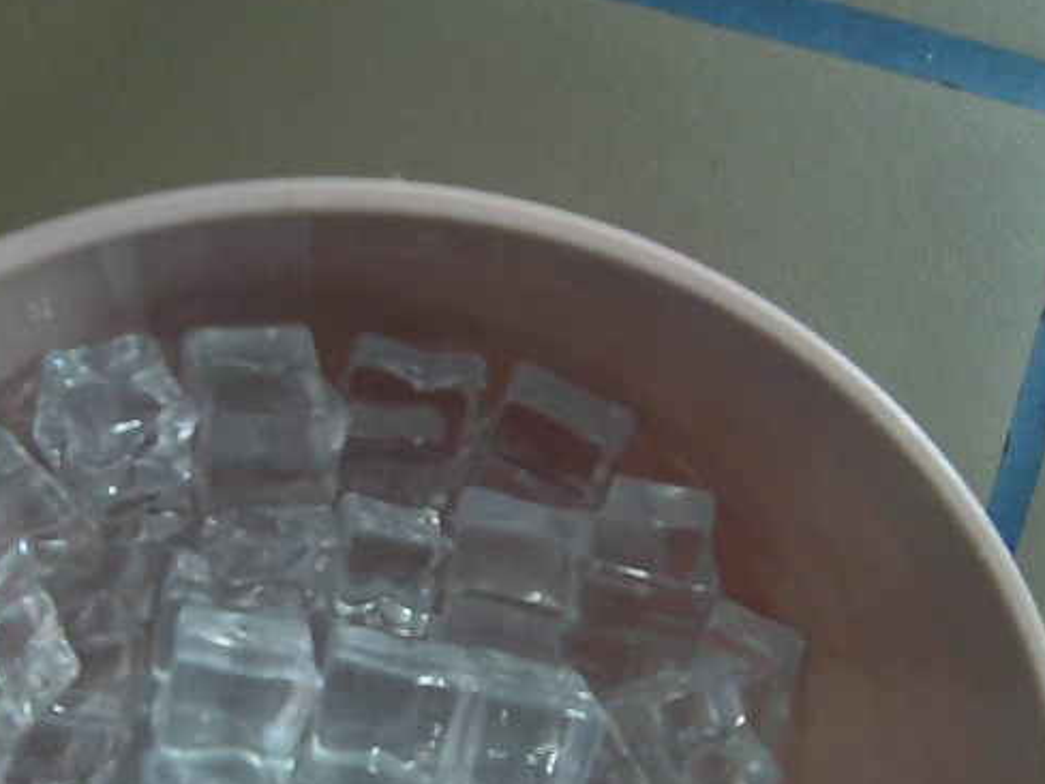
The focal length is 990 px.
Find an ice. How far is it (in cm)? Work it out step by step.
Position in the image: (557, 440)
Endpoints: (490, 416), (610, 473)
Apparent span = √((610 - 490)² + (473 - 416)²) = 133 px
Real span ≈ 2.2 cm
Distance = focal length · real span / apparent span = 990 · 2.2 / 133 = 16.4 cm
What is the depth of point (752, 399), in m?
0.14
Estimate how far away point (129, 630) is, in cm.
16.3
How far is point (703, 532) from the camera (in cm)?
16.9
